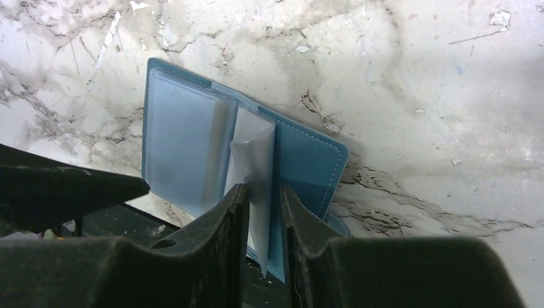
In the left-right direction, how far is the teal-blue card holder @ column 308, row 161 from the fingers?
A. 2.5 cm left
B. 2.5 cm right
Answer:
B
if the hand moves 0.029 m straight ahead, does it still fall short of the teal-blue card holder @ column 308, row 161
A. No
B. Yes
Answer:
A
